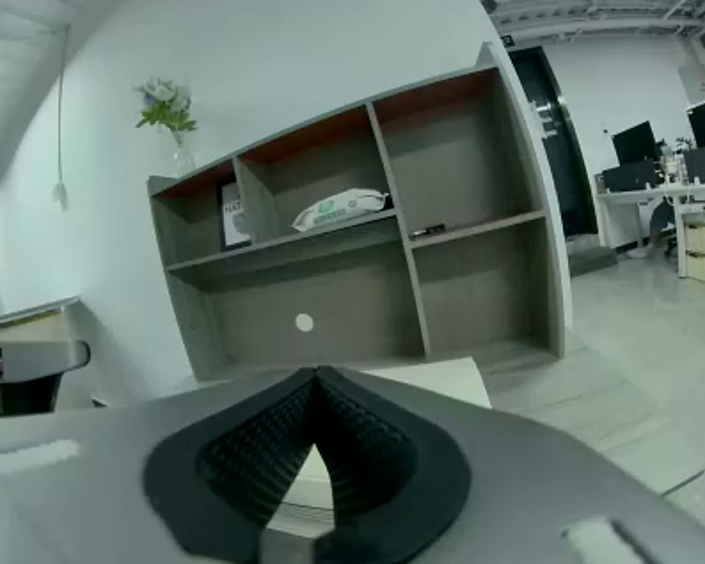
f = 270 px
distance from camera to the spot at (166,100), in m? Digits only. 0.472
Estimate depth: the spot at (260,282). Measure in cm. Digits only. 70.0
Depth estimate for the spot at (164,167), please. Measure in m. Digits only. 0.708
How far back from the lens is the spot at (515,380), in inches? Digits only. 17.6
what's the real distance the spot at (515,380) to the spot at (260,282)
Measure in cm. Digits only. 62.1
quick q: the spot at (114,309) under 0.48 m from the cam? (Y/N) N
